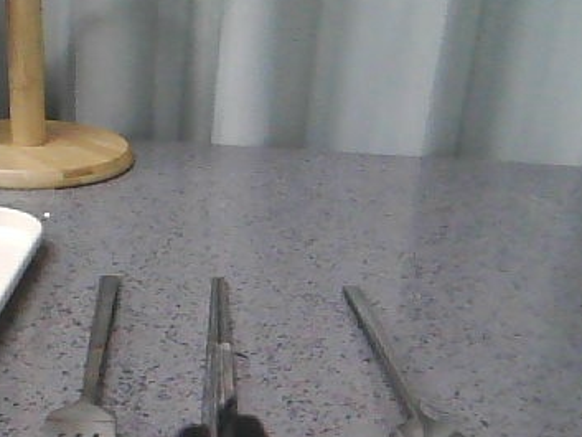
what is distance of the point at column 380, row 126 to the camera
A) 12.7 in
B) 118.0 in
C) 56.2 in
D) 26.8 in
D
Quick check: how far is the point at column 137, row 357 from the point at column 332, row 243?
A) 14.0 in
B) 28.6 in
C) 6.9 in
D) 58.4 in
C
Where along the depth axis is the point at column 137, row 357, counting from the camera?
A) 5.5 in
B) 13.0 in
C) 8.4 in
B
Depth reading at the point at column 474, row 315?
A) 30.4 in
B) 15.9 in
B
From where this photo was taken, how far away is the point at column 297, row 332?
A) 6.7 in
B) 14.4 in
B
